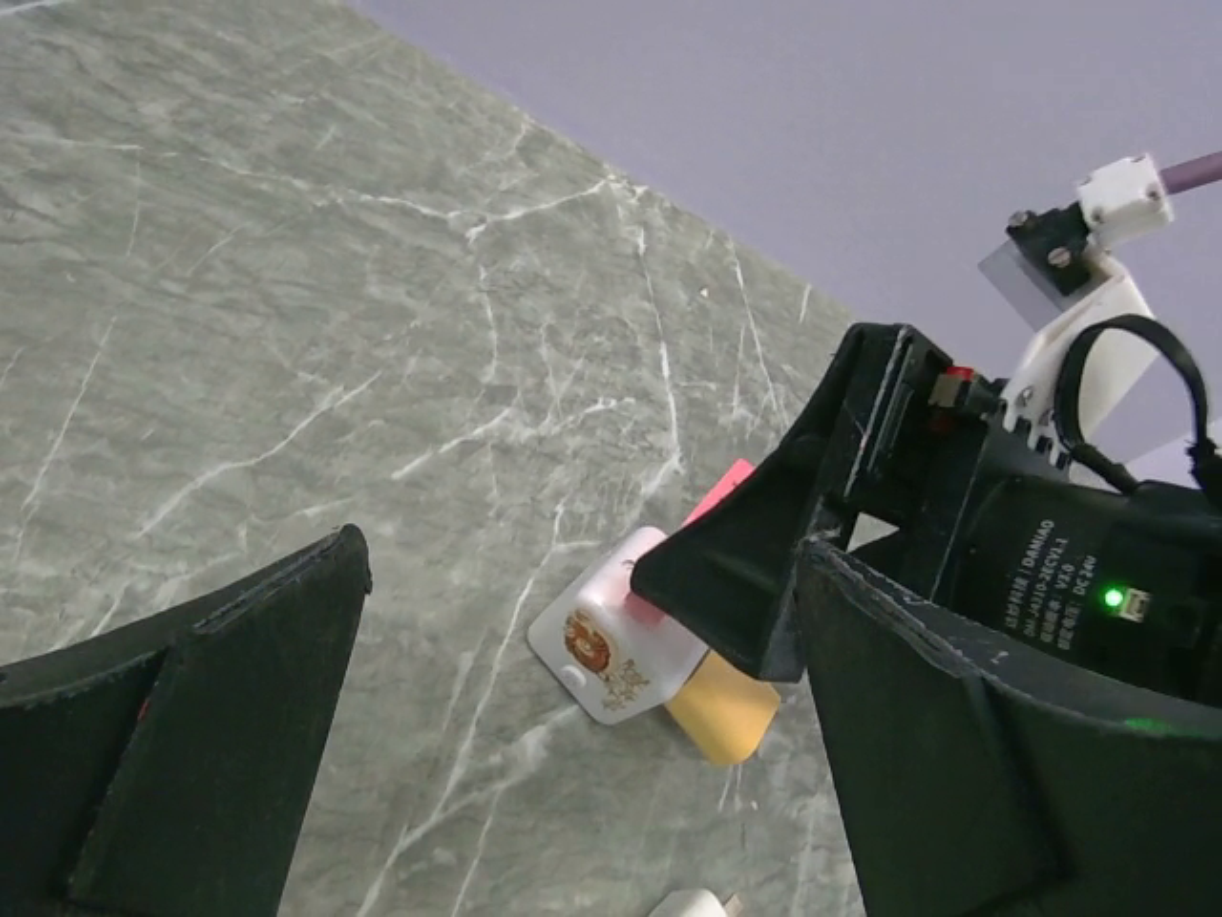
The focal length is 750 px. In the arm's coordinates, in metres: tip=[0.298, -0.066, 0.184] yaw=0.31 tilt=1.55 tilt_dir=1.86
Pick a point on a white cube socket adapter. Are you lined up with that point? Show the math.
White cube socket adapter: at (621, 658)
Spot straight below the gripper: (322, 759)
Error right in the picture ≈ 0.091 m
Error up in the picture ≈ 0.040 m
Picture right, in the arm's axes = (cos(yaw), sin(yaw)) = (cos(0.31), sin(0.31)) = (0.952, 0.305)
Picture up, in the arm's axes = (-sin(yaw), cos(yaw)) = (-0.305, 0.952)
Move = error right × picture right + error up × picture up = 0.091 × (0.952, 0.305) + 0.040 × (-0.305, 0.952) = (0.074, 0.066) m
Target = tip + move = (0.298, -0.066) + (0.074, 0.066) = (0.372, 0.000) m
Length of the move = √(0.074² + 0.066²) = 0.099 m
Lined up (within 0.02 m)? 0.099 ≥ 0.02, so no
